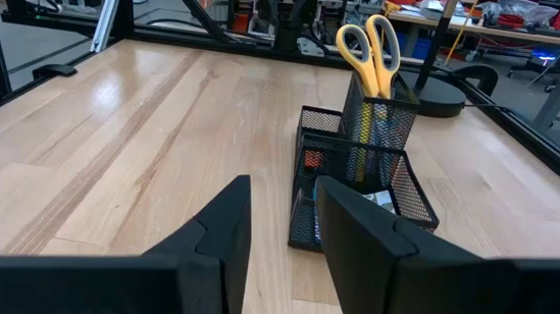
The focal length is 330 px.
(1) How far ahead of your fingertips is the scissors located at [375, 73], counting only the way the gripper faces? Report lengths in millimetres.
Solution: 223 mm or so.
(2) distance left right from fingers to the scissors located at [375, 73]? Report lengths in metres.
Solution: It's 0.112 m right.
